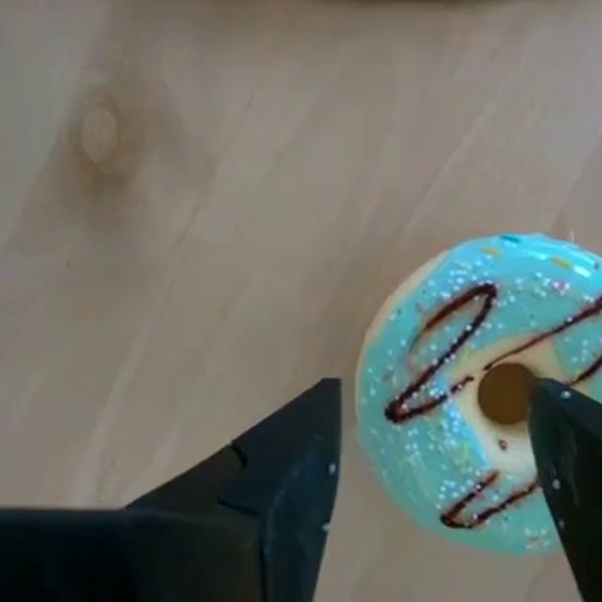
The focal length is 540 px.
To center the blue-iced donut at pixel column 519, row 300 on the gripper's axis, what sideways and vertical motion is required? A rough figure will do.
Answer:
Roughly 3 cm to the right and 1 cm up.
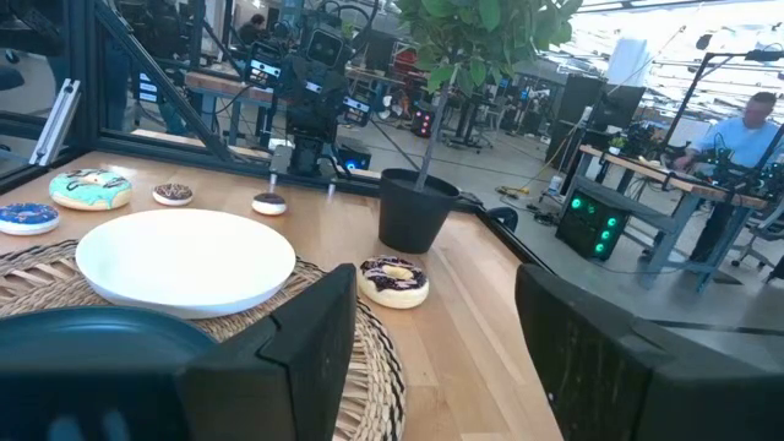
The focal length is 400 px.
To center the black plate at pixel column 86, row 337 on the gripper's axis, what sideways and vertical motion is required? A rough figure will do.
Answer:
Roughly 22 cm to the left and 11 cm down.
